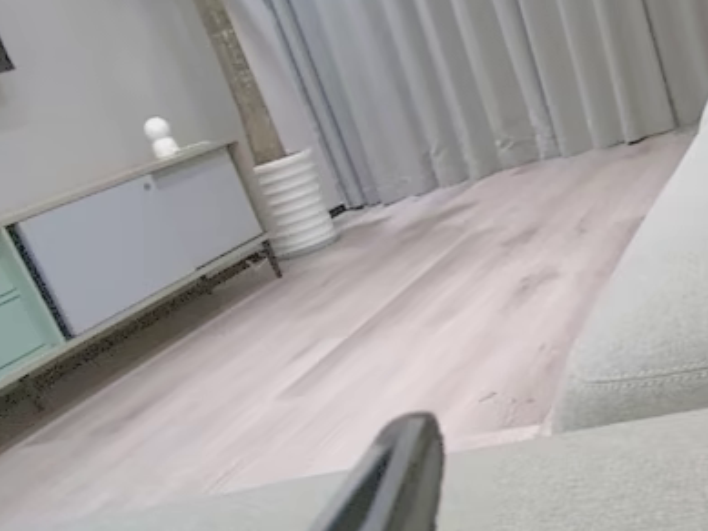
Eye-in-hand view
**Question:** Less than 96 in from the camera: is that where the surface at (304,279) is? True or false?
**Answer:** false

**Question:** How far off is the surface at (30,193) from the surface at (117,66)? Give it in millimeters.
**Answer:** approx. 646 mm

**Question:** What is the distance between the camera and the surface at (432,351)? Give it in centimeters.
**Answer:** approx. 191.9 cm

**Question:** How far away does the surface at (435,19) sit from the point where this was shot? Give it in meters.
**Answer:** approx. 3.900 m

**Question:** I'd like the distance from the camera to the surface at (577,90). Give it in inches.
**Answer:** approx. 145.0 in

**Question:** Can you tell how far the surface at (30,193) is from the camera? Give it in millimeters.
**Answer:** approx. 3035 mm

